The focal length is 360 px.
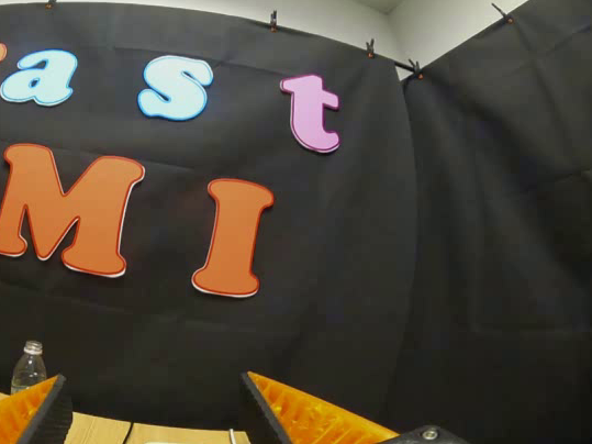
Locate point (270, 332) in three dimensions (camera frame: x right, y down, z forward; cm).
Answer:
(-4.3, 27.5, 76.0)

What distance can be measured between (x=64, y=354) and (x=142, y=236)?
33.7cm

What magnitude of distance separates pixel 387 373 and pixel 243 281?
0.53m

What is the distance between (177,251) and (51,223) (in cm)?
26.6

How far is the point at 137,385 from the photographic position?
0.64 metres

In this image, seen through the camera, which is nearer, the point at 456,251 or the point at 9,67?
the point at 9,67

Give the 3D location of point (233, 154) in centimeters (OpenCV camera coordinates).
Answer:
(-13.2, -16.7, 75.8)

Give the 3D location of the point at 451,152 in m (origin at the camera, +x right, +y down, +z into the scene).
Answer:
(0.487, -0.219, 0.962)

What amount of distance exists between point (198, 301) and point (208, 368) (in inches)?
7.05

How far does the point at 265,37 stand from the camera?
90.1cm

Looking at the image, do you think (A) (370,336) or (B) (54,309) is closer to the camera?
(B) (54,309)

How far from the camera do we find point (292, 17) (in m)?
1.66

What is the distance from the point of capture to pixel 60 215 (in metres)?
0.58

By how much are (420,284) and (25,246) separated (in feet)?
3.22

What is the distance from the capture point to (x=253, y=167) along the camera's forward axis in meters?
0.78

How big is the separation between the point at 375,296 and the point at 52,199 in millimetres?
797

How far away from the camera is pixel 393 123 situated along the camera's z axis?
3.317 ft

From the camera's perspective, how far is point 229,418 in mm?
734

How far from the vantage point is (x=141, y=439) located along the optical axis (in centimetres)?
53.8

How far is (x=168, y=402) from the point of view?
66.7 cm

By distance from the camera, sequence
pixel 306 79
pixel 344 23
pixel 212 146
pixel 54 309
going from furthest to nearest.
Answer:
pixel 344 23 > pixel 306 79 > pixel 212 146 > pixel 54 309

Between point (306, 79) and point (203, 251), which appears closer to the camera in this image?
point (203, 251)

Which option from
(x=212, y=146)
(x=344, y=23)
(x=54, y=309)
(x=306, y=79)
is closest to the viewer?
(x=54, y=309)
